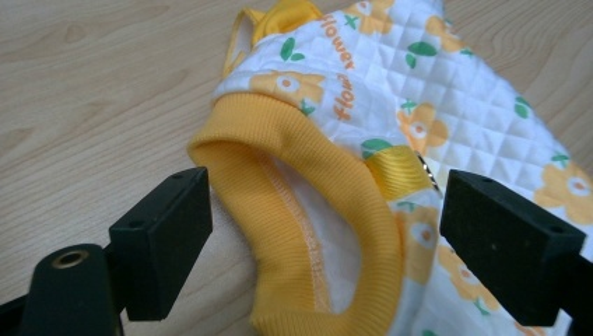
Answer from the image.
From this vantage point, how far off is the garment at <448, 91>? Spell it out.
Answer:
Fifteen centimetres
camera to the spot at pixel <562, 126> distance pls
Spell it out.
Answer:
Nineteen centimetres
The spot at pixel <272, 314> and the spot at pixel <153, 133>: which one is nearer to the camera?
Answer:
The spot at pixel <272, 314>
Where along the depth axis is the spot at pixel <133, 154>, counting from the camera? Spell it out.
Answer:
Fifteen centimetres
